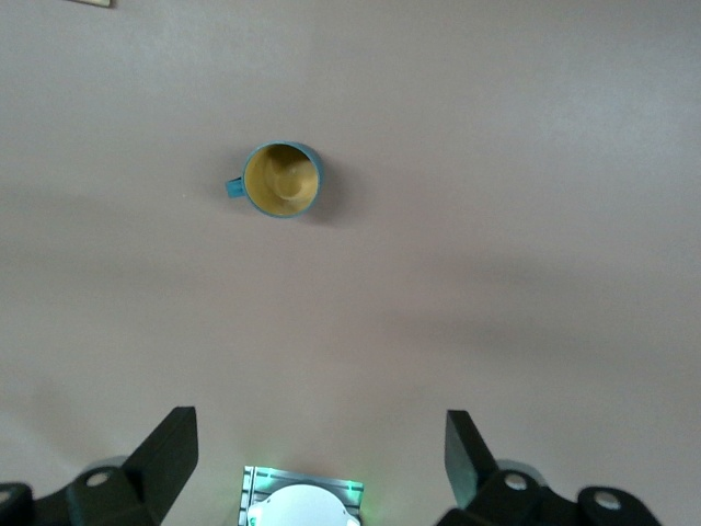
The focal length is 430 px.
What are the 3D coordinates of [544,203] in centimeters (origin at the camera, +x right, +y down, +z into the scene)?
(24.4, -7.8, 53.8)

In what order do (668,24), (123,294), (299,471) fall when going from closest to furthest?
(668,24) → (123,294) → (299,471)

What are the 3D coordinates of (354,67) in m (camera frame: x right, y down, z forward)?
(0.001, -0.233, 0.498)

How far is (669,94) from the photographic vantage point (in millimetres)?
496

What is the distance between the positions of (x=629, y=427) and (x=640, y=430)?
0.018 meters

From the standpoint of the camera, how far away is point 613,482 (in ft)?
2.172

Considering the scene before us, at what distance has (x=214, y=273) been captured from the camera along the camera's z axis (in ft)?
1.901

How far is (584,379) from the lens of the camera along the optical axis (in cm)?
61.0

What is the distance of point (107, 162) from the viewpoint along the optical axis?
1.766ft

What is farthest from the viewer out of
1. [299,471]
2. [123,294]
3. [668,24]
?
[299,471]

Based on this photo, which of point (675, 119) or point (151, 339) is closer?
point (675, 119)

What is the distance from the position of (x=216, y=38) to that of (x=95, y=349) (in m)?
0.463

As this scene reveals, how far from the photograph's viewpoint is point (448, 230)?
55.3 cm

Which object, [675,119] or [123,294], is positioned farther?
[123,294]

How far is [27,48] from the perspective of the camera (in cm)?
50.0

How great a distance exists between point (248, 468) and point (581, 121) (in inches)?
27.17

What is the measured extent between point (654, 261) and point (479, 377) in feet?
0.918

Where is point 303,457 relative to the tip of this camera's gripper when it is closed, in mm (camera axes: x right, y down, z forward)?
(-67, 245, 503)

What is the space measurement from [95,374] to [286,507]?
356mm

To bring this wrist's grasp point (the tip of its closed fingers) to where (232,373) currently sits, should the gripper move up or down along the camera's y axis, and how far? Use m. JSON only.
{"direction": "down", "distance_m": 0.100}

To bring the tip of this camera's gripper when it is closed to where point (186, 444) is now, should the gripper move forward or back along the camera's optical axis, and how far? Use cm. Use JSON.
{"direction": "back", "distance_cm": 2.1}

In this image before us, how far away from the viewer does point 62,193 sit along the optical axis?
55.1 centimetres

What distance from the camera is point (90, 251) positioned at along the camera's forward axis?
1.884 ft

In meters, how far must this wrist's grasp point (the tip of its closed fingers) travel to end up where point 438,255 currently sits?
0.425

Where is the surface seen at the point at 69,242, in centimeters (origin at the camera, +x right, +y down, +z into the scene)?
(-38.6, -3.0, 57.1)

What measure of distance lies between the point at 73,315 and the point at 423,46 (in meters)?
0.593
